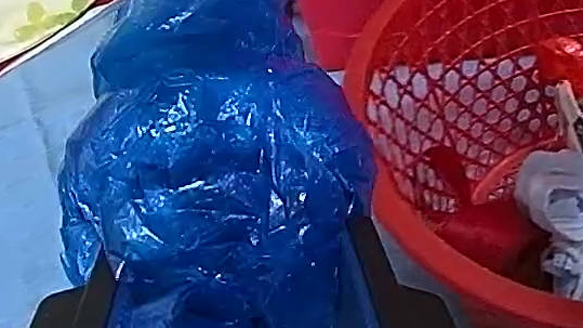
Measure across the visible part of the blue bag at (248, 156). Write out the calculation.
Real size ≈ 5.5 cm
Edges: (77, 125), (368, 179)
Apparent size = √((368 − 77)² + (179 − 125)²) = 296 px
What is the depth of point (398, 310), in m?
0.090
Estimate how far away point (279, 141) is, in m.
0.113
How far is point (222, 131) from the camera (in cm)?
10.8
